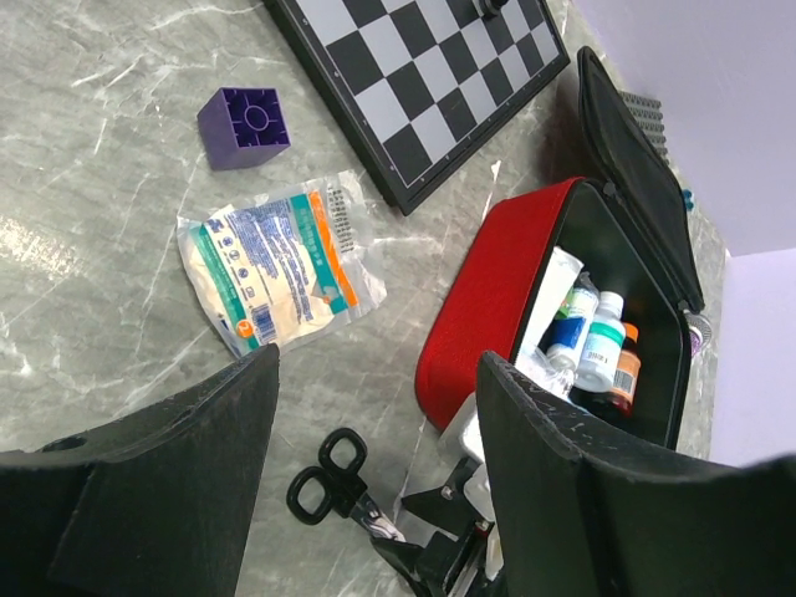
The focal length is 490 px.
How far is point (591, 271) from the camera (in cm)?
49.2
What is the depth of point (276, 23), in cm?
31.3
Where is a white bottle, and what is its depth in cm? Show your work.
Pixel: (606, 332)
Edges: (587, 338), (621, 347)
Apparent size = sqrt((621 - 587)**2 + (347 - 338)**2) = 35 px
True size ~ 3.5 cm
Distance from the camera = focal length * true size / apparent size = 490 * 3.5 / 35 = 49.0 cm
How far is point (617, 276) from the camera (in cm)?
48.2
